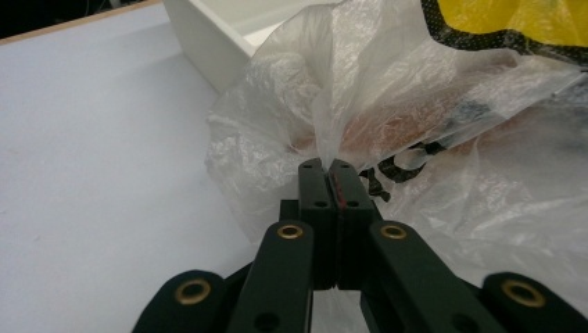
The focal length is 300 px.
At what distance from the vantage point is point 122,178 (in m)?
0.19

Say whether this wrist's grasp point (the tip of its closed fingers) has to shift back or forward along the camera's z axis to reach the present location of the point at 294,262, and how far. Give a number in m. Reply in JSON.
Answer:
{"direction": "back", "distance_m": 0.050}

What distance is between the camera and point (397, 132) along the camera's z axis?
0.391 ft

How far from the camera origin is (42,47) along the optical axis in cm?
27.4

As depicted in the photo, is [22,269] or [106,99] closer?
[22,269]

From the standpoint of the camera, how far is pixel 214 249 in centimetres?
16.2

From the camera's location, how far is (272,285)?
0.183ft

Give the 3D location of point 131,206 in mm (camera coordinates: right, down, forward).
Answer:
(-96, 23, 177)

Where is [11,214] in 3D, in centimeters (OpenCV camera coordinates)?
(-16.3, 2.7, 17.2)

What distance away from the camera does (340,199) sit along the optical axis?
0.269ft

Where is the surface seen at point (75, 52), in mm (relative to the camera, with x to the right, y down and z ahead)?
(-198, -104, 270)

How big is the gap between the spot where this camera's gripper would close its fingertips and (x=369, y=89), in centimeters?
3.9

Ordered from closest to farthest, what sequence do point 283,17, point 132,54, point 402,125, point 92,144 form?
point 402,125, point 92,144, point 132,54, point 283,17

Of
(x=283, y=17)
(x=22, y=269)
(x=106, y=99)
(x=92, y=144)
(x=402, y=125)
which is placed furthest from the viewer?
(x=283, y=17)

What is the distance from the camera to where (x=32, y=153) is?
19.9cm

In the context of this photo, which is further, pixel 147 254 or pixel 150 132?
pixel 150 132

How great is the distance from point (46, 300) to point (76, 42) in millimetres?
242

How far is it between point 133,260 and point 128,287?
0.047 feet

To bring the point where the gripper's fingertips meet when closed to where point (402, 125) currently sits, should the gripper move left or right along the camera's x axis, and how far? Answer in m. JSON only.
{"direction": "right", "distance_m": 0.033}

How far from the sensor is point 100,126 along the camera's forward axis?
0.22 m

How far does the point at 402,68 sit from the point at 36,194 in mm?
216

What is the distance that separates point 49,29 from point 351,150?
13.35 inches

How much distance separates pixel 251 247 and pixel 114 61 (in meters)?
0.22

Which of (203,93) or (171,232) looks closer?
(171,232)

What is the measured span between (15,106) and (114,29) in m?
0.12

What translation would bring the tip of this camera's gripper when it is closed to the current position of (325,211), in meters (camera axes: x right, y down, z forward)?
(-0.002, 0.010, -0.033)

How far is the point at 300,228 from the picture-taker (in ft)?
0.24
